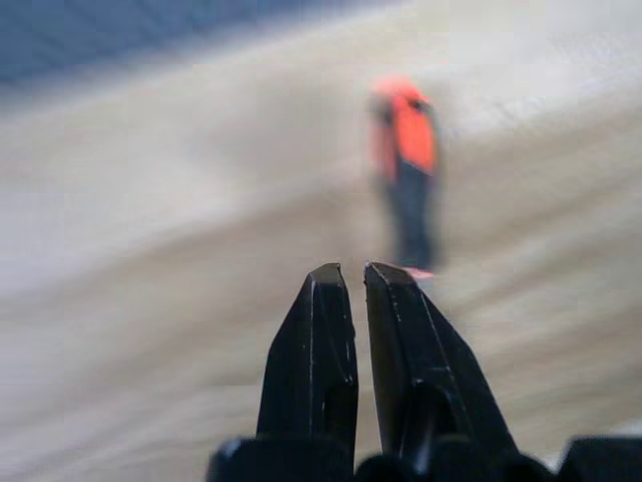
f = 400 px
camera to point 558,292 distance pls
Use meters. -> It's about 0.189m away.
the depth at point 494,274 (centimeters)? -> It's roughly 19.0cm from the lens.
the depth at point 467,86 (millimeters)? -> It's 198mm away.
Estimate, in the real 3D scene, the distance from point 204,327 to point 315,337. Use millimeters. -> My estimate is 138mm.
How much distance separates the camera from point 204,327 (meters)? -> The camera is 0.194m from point 204,327.
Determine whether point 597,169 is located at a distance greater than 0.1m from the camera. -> Yes.
